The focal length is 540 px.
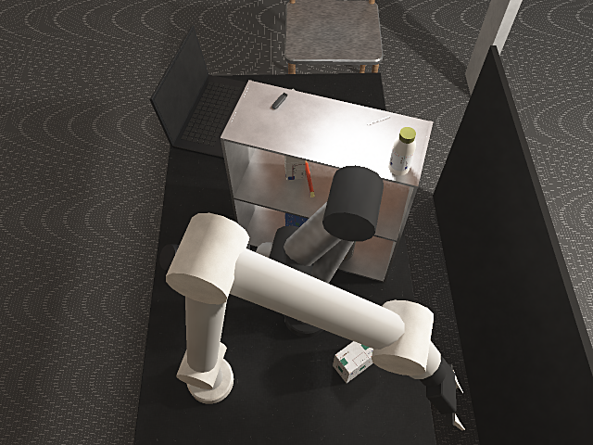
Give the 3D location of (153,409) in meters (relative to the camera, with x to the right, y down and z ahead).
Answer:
(-0.343, 0.447, 1.296)

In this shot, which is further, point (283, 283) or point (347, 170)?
point (347, 170)

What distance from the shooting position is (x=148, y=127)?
2789mm

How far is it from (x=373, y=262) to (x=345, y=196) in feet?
2.088

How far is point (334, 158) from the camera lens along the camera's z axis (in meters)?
1.117

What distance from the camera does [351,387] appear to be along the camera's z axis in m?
1.324

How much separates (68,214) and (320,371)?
5.475ft

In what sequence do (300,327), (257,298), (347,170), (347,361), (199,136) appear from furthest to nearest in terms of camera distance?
(199,136) > (300,327) > (347,361) > (347,170) > (257,298)

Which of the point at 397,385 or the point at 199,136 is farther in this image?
the point at 199,136

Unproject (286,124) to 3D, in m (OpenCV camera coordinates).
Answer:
(-0.021, -0.210, 1.164)

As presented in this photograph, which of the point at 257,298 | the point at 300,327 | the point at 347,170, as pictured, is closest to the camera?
the point at 257,298

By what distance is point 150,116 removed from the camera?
111.37 inches

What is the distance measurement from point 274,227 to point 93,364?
1102 mm

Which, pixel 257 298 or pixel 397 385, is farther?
pixel 397 385

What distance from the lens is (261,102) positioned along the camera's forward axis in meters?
1.197

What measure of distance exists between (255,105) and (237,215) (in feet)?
1.088

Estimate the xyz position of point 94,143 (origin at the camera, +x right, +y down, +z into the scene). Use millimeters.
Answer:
(-1023, -400, 2735)

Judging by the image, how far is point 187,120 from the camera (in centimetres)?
175.3

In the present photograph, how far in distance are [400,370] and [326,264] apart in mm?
282

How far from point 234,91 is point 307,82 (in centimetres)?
25.1

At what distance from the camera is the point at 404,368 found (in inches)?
33.28

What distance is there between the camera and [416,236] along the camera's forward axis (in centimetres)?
245.5

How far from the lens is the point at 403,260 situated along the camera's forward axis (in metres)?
1.505
